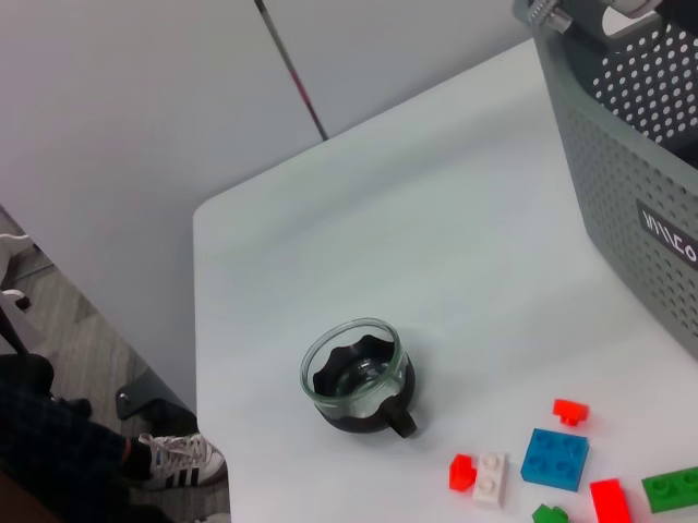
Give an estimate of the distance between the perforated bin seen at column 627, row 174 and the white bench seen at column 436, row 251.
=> ~0.231 meters
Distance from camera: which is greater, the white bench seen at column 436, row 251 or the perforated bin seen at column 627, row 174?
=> the white bench
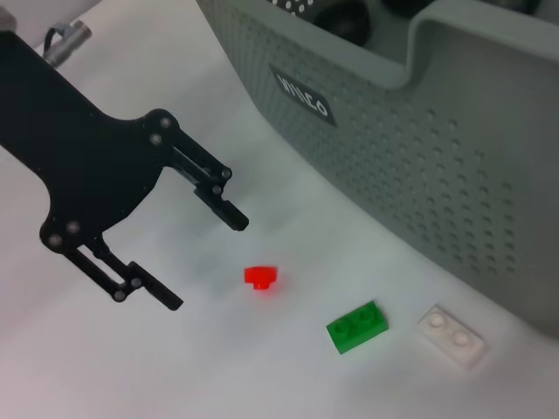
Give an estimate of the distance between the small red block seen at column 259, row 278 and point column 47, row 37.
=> ~0.496 meters
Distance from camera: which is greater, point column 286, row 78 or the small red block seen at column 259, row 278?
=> the small red block seen at column 259, row 278
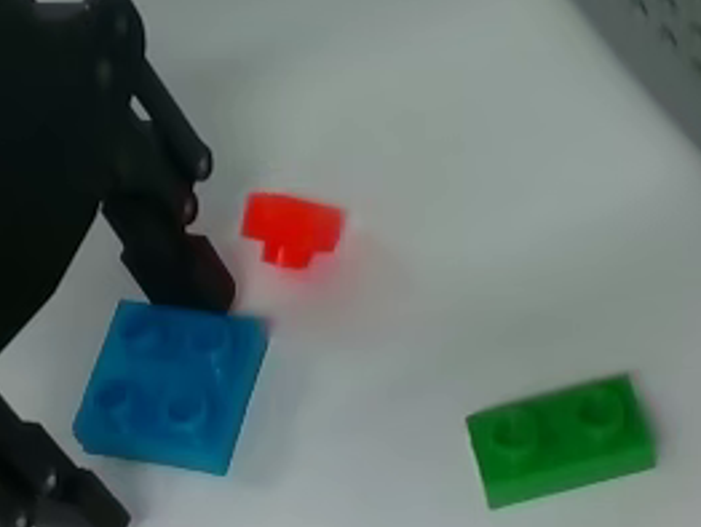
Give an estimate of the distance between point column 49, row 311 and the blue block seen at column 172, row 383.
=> ~0.044 meters
